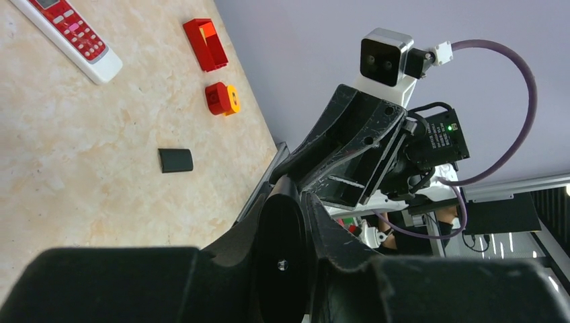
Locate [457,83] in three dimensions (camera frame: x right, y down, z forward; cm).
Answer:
(42.8, -19.8, 73.4)

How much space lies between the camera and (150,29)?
495mm

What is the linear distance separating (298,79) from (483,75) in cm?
47.1

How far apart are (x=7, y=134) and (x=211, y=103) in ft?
1.153

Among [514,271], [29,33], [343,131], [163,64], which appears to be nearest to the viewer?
[514,271]

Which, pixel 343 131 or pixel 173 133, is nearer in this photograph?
pixel 343 131

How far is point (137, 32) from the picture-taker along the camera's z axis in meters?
0.466

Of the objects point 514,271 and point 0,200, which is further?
point 0,200

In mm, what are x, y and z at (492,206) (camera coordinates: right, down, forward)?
(663, 146, 941)

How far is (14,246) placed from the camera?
270 millimetres

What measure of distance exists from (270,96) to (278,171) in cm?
66.5

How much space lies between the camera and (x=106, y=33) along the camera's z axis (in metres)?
0.412

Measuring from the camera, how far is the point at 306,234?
95mm

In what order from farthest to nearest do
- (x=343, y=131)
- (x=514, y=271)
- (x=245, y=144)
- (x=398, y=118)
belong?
(x=245, y=144) → (x=343, y=131) → (x=398, y=118) → (x=514, y=271)

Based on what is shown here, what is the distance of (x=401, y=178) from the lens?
1.196ft

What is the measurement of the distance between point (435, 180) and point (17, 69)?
1.842 ft

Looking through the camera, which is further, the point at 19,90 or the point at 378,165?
the point at 19,90

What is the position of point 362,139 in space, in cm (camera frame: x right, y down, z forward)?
(6.1, -1.8, 24.5)

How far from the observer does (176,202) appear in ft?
1.533

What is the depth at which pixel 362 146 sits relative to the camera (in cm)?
24.1

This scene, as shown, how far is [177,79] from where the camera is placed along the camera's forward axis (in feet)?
1.751

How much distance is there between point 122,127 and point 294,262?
0.399m

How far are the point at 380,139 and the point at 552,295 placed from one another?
0.723ft
